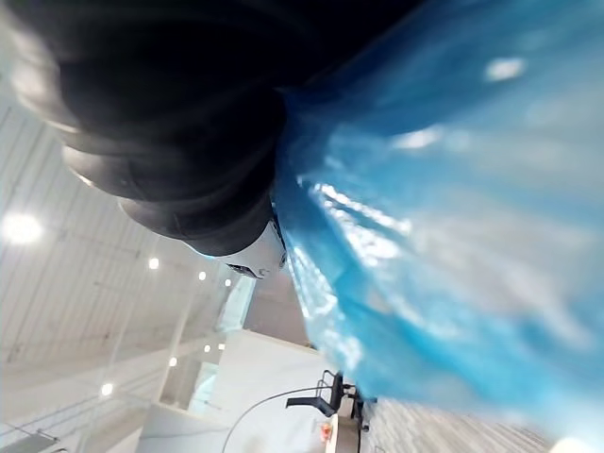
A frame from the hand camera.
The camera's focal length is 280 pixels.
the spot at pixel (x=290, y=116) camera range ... 0.07m.
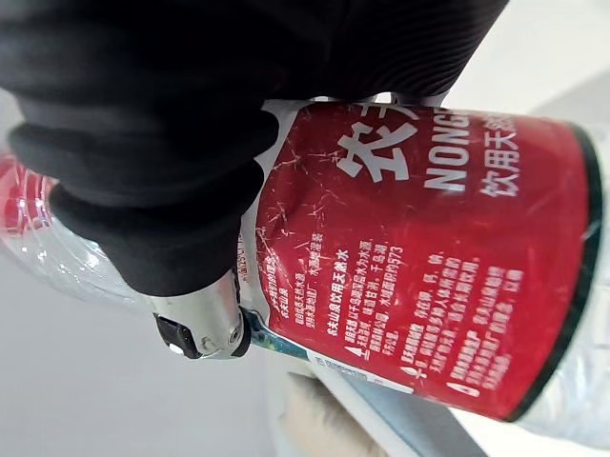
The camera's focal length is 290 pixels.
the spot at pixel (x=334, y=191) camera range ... 0.06m.
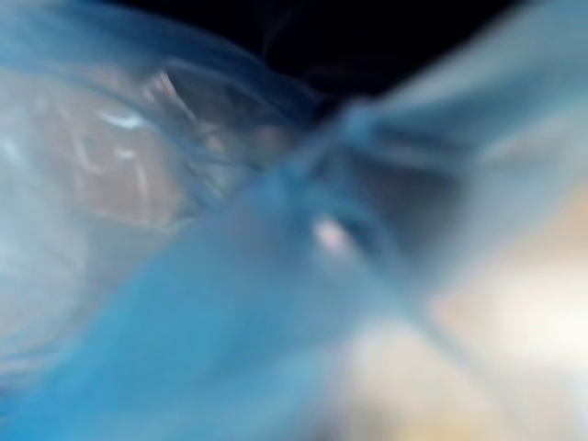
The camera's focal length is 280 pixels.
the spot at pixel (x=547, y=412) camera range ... 0.21m.
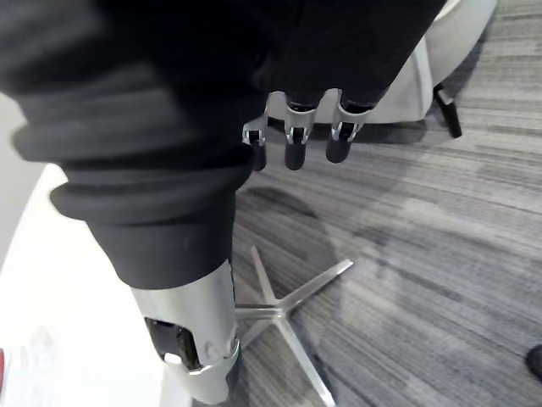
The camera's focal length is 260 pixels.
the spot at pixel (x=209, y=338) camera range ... 0.08m.
